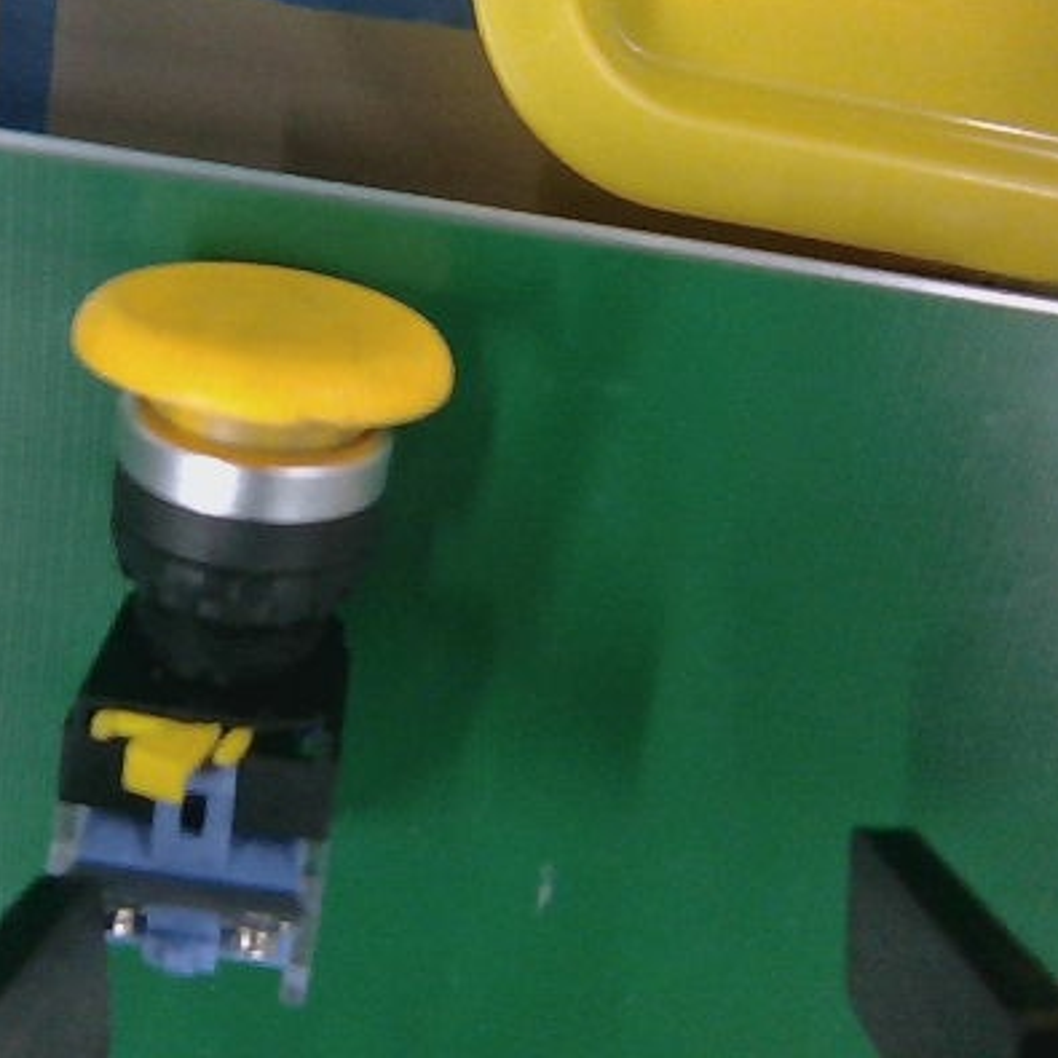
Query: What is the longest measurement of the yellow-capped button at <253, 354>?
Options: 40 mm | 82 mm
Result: 40 mm
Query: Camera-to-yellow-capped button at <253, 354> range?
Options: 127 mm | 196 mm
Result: 127 mm
